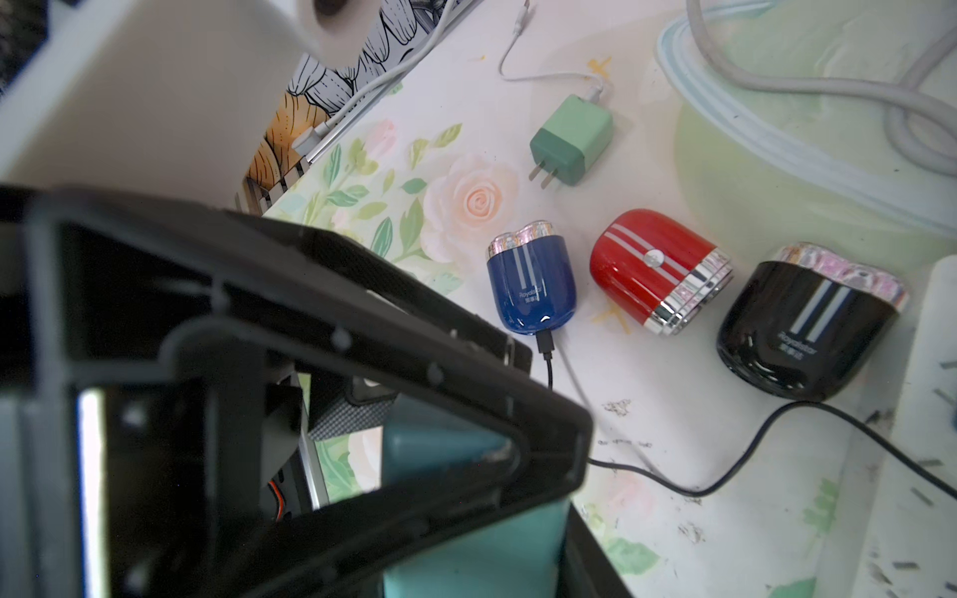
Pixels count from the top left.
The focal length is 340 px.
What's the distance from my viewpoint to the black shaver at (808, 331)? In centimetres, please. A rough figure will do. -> 16 cm
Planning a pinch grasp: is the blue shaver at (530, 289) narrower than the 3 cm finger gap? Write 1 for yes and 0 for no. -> 0
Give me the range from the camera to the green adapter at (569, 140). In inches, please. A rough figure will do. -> 9 in
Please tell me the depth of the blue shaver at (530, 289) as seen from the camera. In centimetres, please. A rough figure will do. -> 22 cm
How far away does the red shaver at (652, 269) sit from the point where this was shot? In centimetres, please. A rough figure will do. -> 19 cm
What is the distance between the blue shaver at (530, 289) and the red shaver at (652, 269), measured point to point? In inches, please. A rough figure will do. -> 3 in
